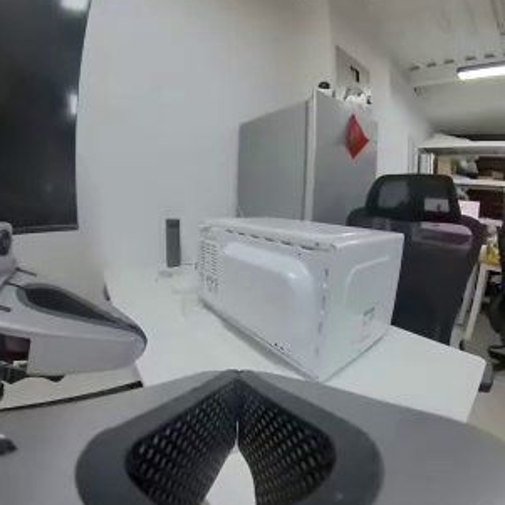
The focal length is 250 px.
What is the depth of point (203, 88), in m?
1.19
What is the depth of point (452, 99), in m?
2.64
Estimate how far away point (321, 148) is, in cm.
94.4
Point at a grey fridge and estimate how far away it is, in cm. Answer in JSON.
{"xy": [299, 168], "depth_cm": 100.3}
